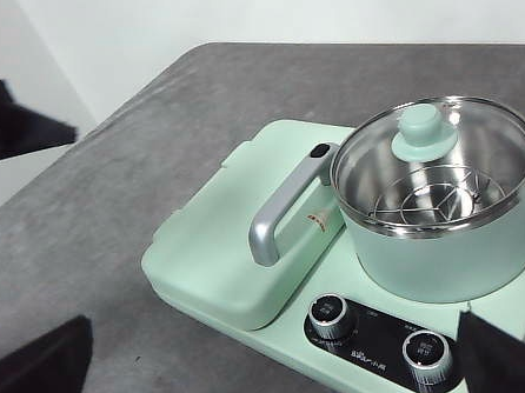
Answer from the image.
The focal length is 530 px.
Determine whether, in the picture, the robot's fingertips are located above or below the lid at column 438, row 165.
The robot's fingertips appear below the lid at column 438, row 165 in the picture.
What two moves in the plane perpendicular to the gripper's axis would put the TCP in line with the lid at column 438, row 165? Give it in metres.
To line the gripper up with the lid at column 438, row 165 in its own frame, it should move 0.129 metres to the right and 0.051 metres down.
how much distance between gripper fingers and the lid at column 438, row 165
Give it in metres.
The gap from the gripper tips to the lid at column 438, row 165 is around 0.329 metres.
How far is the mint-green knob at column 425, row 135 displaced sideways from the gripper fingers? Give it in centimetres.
I need to move sideways to line up with the mint-green knob at column 425, row 135, and the move is 11.2 centimetres to the right.
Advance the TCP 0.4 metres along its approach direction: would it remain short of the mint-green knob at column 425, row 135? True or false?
False
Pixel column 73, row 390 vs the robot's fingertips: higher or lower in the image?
Pixel column 73, row 390 is lower in the image.
